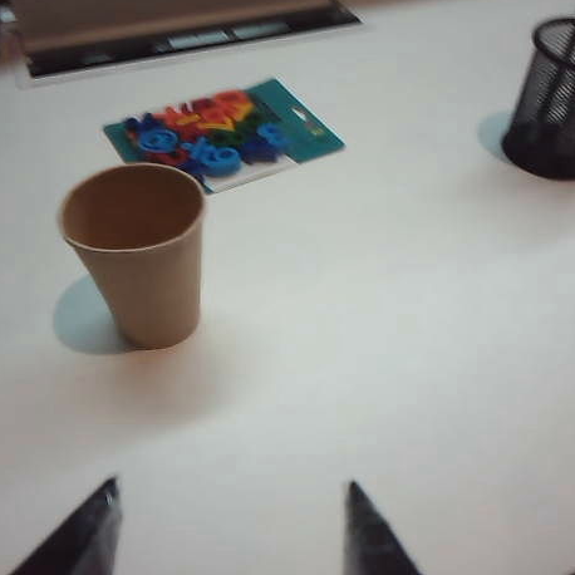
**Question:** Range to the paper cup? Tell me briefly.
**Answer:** Looking through the camera, the paper cup is about 0.288 m away.

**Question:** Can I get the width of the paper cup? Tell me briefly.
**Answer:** A grasp on the paper cup requires a jaw opening of about 0.066 m.

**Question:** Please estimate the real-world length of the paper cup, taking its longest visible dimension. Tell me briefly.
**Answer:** At full length, the paper cup measures close to 0.105 m.

